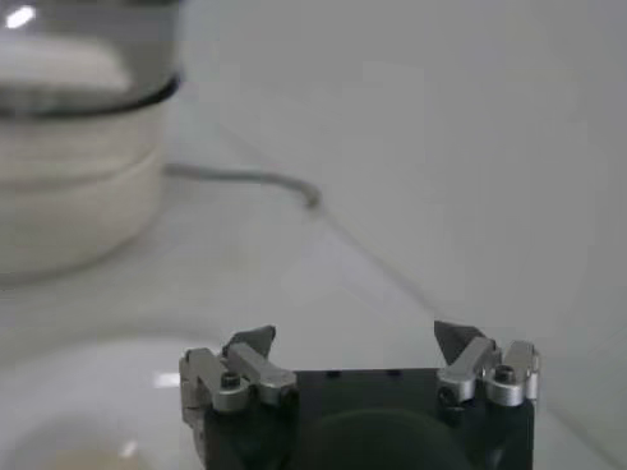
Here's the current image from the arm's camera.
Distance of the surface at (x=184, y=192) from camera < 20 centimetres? no
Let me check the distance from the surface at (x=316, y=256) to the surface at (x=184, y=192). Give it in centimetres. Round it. About 17 centimetres, straight-line.
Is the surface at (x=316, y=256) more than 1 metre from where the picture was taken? no
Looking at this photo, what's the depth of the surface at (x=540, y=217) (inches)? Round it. 16 inches, roughly.
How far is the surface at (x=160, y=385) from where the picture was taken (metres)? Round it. It's 0.30 metres away.
